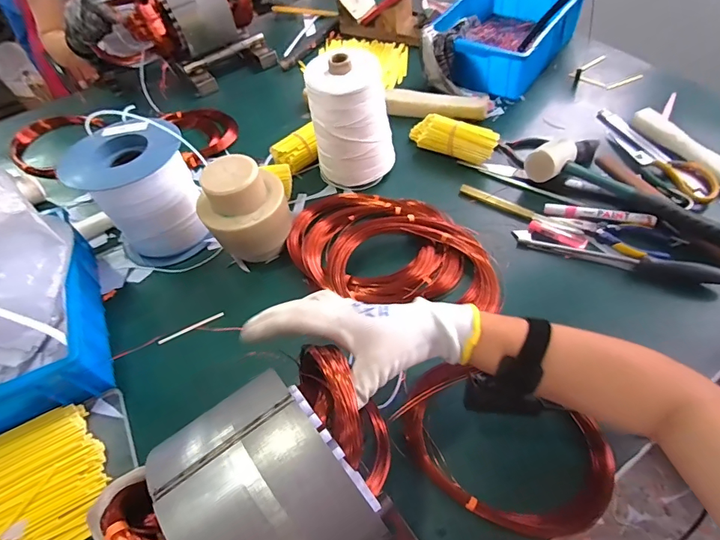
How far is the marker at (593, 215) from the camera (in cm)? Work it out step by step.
Edge pixels: (543, 208), (657, 221)
Physical span parallel to the image plane ≈ 15.8 cm
Span in pixels = sqrt((657 - 543)^2 + (221 - 208)^2) = 115 px
Focal length ≈ 420 px
Distance from the camera = focal length * physical span / span in pixels = 420 * 15.8 / 115 = 57.7 cm
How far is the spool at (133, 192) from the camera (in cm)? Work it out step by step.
Edge pixels: (111, 124), (160, 265)
Physical span parallel to the image plane ≈ 21.1 cm
Span in pixels = sqrt((160 - 111)^2 + (265 - 124)^2) = 149 px
Distance from the camera = focal length * physical span / span in pixels = 420 * 21.1 / 149 = 59.5 cm
